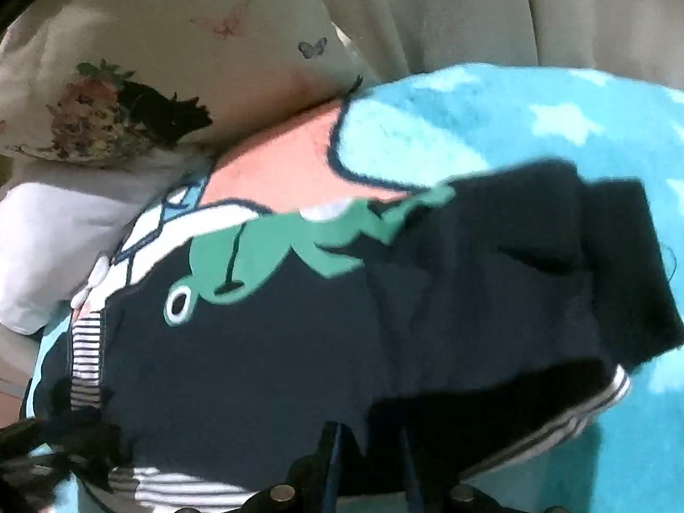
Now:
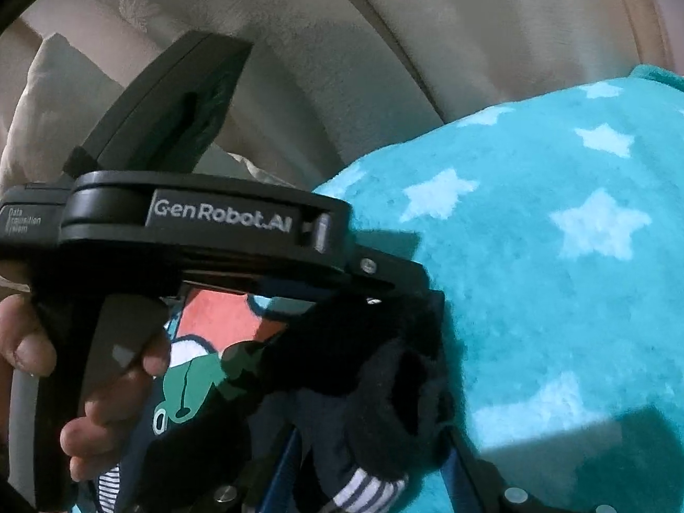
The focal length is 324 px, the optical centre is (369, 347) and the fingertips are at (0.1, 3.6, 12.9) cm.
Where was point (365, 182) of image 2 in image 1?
[480, 85]
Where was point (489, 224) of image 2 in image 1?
[621, 165]
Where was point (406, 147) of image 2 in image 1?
[518, 70]
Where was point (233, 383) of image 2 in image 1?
[336, 251]
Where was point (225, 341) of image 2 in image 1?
[292, 204]
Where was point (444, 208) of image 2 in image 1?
[576, 137]
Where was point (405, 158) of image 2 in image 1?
[522, 78]
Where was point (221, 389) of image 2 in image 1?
[308, 257]
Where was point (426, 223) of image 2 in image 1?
[562, 143]
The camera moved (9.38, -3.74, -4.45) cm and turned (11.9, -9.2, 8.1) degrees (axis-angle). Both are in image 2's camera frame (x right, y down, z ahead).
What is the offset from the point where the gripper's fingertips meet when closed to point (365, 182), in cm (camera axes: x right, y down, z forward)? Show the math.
Same point in image 1: (480, 85)
Lens distortion: too large to triangulate
Estimated depth ≈ 24.9 cm
Right of the camera ≈ -0.4 cm
Down from the camera ≈ -13.9 cm
From the fingertips = (right, down, depth) - fingertips = (-0.4, -13.9, 24.9) - (0.1, 3.6, 12.9) = (-0.5, -17.5, 12.0) cm
Between the fingers? no
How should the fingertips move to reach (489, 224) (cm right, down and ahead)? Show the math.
Same point in image 1: (621, 165)
Lens distortion: too large to triangulate
Estimated depth ≈ 17.4 cm
Right of the camera ≈ 7.2 cm
Down from the camera ≈ -7.3 cm
From the fingertips = (right, down, depth) - fingertips = (7.2, -7.3, 17.4) - (0.1, 3.6, 12.9) = (7.1, -10.9, 4.5) cm
Between the fingers? no
